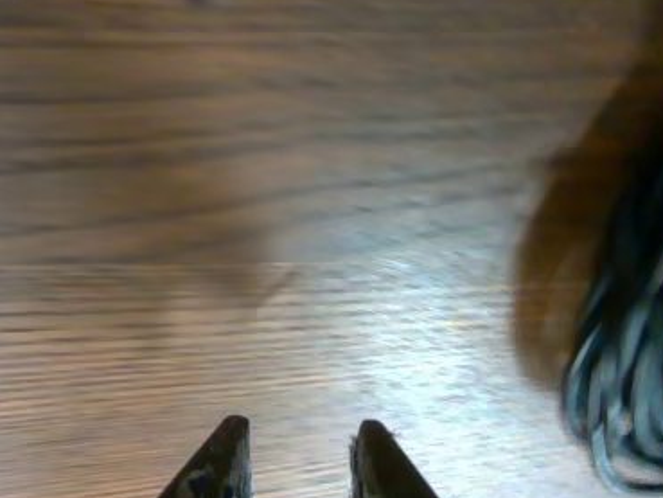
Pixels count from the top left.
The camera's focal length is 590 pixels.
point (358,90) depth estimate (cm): 9.3
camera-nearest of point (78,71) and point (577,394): point (78,71)
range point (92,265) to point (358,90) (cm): 5.1
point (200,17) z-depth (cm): 8.0
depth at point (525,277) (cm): 12.3
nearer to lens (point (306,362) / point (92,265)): point (92,265)
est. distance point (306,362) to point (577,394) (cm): 7.0
